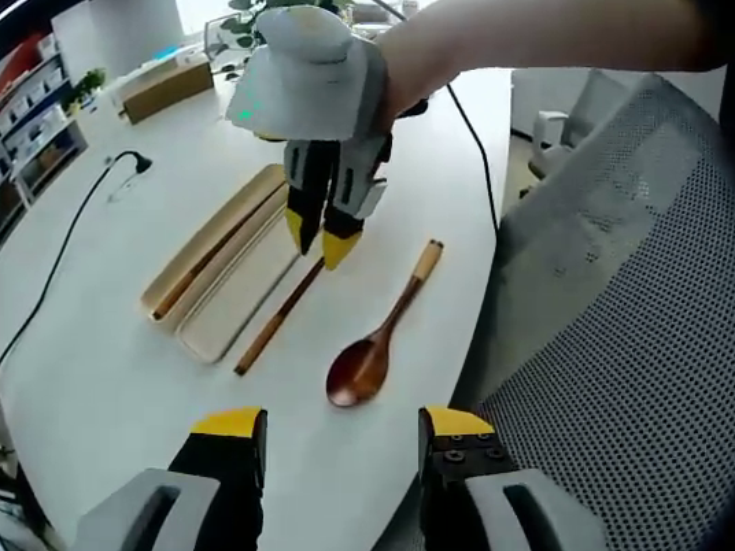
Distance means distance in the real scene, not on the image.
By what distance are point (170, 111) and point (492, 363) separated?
93.2 centimetres

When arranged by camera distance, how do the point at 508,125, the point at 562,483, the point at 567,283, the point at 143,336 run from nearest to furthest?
1. the point at 562,483
2. the point at 567,283
3. the point at 143,336
4. the point at 508,125

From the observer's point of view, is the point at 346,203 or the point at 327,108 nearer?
the point at 327,108

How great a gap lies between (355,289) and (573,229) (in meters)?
0.207

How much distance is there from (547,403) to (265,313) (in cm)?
23.8

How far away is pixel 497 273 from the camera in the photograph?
283 millimetres

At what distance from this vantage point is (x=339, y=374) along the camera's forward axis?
20.6 cm

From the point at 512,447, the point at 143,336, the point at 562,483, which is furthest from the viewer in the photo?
the point at 143,336

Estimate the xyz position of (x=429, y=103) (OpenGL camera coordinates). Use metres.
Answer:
(0.132, 0.355, -0.516)

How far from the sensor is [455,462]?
69mm

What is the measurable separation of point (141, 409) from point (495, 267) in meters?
0.386

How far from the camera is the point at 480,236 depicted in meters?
0.305

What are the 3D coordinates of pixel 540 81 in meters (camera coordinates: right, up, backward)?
(1.321, 1.449, -1.519)

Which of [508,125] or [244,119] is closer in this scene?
[244,119]

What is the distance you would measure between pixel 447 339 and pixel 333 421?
115 mm

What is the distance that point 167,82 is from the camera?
1.853ft

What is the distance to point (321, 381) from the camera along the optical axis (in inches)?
8.53

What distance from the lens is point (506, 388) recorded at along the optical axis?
188mm

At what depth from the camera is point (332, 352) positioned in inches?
9.08

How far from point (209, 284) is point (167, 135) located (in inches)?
19.69

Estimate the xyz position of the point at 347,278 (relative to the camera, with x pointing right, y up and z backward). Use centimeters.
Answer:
(-1.9, -0.3, -27.2)

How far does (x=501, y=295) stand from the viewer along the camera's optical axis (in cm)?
26.0

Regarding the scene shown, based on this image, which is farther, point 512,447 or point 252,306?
point 252,306
